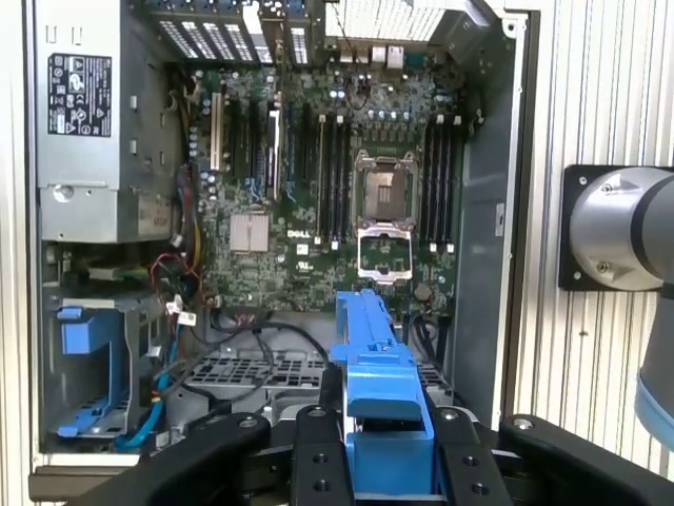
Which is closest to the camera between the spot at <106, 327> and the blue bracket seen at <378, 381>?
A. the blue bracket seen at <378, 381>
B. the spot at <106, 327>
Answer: A.
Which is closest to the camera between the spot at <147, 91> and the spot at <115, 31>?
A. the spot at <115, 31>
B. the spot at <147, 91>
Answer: A.
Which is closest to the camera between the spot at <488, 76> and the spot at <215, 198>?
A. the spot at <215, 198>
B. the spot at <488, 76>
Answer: B.
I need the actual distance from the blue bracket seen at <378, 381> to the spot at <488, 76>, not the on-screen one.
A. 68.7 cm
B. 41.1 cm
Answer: B.
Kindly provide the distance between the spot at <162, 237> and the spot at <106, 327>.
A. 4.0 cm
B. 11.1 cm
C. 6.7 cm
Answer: B.
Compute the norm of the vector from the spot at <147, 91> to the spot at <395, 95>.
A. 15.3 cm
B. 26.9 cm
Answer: B.
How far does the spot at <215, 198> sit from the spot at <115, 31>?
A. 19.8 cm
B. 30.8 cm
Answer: A.
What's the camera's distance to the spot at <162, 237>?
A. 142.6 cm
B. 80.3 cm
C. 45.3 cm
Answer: C.
